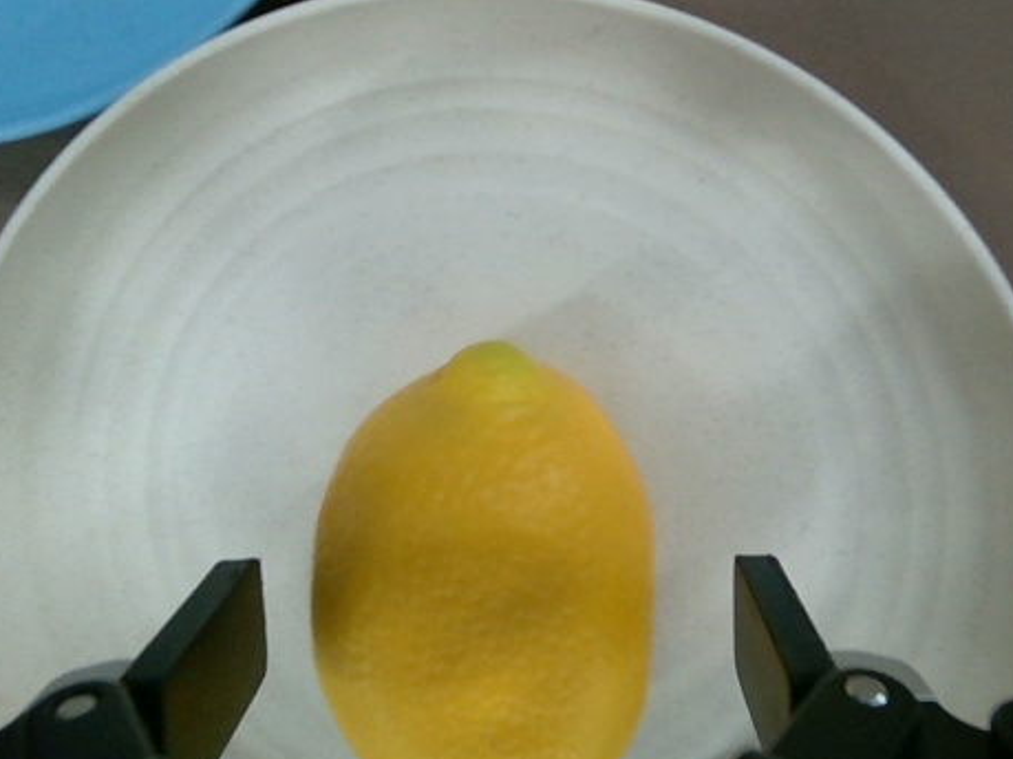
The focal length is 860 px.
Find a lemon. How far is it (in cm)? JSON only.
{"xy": [484, 581], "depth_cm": 13.8}
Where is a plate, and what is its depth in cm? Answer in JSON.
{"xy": [859, 332], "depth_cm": 16.6}
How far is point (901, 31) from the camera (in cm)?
17.4
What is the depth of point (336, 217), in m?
0.176
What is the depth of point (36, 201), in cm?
15.5
